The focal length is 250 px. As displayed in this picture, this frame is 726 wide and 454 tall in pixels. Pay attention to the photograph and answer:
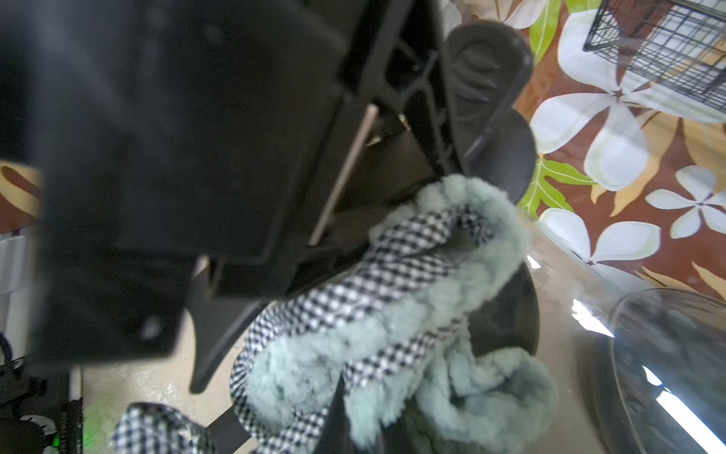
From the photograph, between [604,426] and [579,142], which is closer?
[604,426]

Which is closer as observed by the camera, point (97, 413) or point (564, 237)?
point (97, 413)

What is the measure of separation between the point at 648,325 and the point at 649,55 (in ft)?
1.094

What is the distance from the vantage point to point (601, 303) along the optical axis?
1.390ft

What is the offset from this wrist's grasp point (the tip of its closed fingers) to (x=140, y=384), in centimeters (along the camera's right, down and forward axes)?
(-25.4, 11.8, 19.6)

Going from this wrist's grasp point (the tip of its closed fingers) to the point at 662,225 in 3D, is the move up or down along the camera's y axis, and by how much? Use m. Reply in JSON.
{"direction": "up", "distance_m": 0.052}

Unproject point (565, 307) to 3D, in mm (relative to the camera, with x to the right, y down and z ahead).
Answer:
(329, 122, 411)

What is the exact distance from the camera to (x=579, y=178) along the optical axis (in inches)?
18.06

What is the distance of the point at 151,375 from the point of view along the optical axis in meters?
0.297

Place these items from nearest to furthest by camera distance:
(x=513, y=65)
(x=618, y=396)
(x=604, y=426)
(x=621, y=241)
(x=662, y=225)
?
(x=513, y=65)
(x=618, y=396)
(x=604, y=426)
(x=662, y=225)
(x=621, y=241)

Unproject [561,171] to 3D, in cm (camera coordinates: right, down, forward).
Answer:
(37.7, -9.6, 47.9)

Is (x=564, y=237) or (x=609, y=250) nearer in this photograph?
(x=609, y=250)

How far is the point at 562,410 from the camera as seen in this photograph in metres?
0.324

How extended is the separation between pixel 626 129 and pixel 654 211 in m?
0.125

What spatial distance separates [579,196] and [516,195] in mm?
501

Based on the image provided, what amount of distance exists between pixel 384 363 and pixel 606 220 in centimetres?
57.6

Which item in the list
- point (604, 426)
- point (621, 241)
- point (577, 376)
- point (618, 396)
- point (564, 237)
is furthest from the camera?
point (564, 237)

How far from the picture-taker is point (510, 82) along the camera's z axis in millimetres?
87

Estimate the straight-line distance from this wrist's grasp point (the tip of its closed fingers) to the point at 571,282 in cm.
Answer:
50.1

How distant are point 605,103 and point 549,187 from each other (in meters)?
0.152

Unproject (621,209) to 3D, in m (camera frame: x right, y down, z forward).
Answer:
(0.433, -0.026, 0.423)

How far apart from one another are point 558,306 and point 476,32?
0.460 meters

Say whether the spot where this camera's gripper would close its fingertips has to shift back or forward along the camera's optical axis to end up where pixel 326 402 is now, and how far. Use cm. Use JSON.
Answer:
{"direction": "back", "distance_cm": 2.4}

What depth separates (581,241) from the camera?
48.9 cm

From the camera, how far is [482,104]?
0.307ft

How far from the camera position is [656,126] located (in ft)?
1.181

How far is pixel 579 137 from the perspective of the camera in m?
0.438
